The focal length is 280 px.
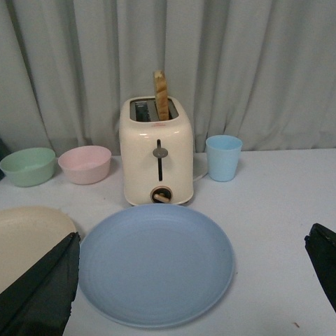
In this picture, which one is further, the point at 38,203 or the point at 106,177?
the point at 106,177

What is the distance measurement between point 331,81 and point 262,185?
287 mm

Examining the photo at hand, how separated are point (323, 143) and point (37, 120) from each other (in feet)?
2.386

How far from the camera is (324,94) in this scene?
0.655m

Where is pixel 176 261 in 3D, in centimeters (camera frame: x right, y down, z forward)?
(1.3, 14.1, 41.8)

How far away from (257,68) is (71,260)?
617mm

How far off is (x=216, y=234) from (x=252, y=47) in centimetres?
39.0

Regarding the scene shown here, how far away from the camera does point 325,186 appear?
0.599 meters

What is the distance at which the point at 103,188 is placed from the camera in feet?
1.969

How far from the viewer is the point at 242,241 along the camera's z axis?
0.462 m

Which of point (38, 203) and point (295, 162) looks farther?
point (295, 162)

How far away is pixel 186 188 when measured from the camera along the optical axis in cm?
51.7

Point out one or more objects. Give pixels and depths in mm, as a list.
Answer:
- blue plate (157,263): 416 mm

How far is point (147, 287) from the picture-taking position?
1.247 ft

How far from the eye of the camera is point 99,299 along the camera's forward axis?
35.7cm

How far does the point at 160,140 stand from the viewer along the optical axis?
456 mm

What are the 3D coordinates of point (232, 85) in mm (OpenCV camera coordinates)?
(144, -184, 625)

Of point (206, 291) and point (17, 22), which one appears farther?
point (17, 22)
